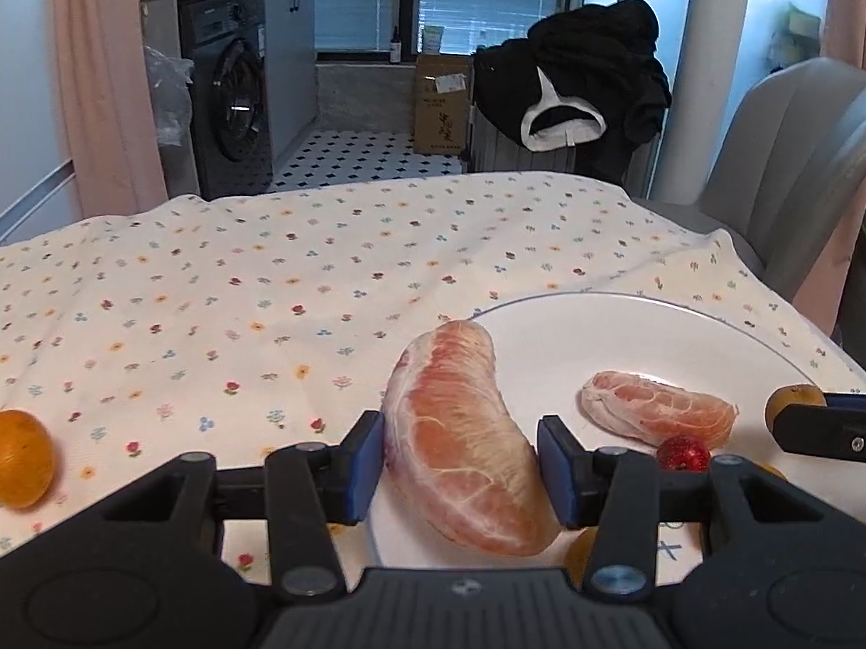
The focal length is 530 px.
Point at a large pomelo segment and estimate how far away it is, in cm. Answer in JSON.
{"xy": [469, 436], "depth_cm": 14.0}
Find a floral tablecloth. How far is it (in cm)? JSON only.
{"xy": [256, 288], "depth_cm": 29.9}
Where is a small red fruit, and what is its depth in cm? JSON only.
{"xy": [683, 454], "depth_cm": 19.5}
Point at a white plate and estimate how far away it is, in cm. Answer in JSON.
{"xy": [612, 323], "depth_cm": 25.0}
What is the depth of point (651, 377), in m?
0.244
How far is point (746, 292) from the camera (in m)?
0.336
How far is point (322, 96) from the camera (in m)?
2.531
